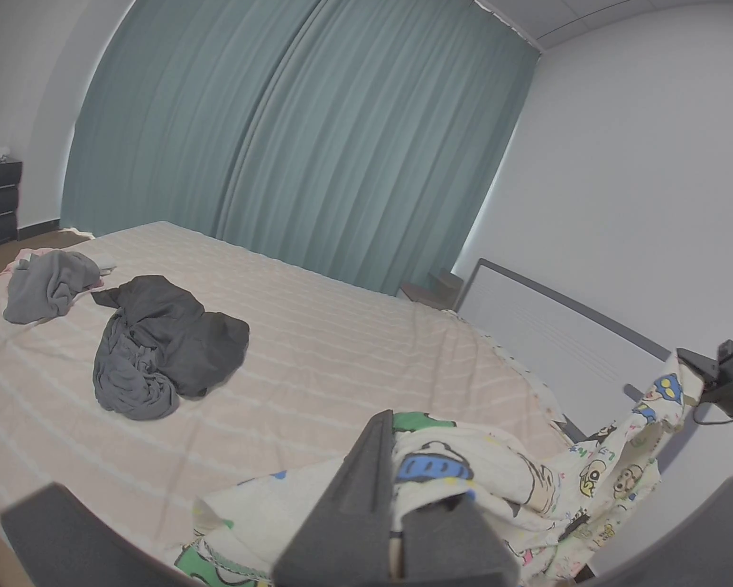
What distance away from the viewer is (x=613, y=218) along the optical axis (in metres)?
0.733

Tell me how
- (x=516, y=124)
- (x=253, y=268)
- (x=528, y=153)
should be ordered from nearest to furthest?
(x=253, y=268), (x=528, y=153), (x=516, y=124)

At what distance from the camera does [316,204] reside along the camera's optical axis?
158.8 centimetres

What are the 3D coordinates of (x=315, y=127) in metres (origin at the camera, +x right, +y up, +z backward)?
(-0.350, 1.067, -1.395)

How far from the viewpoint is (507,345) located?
1.149 metres

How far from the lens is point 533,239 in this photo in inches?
46.42

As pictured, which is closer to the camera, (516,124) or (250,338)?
(250,338)

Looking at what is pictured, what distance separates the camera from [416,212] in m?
1.715

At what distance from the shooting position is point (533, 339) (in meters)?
0.999

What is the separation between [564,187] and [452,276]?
100.3cm

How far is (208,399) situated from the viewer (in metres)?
0.411

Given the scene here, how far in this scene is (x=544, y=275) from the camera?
1055 mm

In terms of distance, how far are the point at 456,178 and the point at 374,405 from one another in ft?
5.549

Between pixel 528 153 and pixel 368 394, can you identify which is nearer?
pixel 368 394

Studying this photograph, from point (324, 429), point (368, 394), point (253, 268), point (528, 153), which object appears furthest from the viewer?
point (528, 153)

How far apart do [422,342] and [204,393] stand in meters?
0.798

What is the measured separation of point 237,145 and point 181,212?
23.43 inches

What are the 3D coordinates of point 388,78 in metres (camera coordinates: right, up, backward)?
(0.113, 1.456, -1.321)

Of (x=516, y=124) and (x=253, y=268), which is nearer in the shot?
(x=253, y=268)

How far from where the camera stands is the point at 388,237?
1751mm

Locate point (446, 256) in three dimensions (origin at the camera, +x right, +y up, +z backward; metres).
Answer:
(0.637, 0.297, -1.894)

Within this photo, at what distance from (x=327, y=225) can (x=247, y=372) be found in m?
1.298

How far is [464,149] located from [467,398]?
5.576 feet
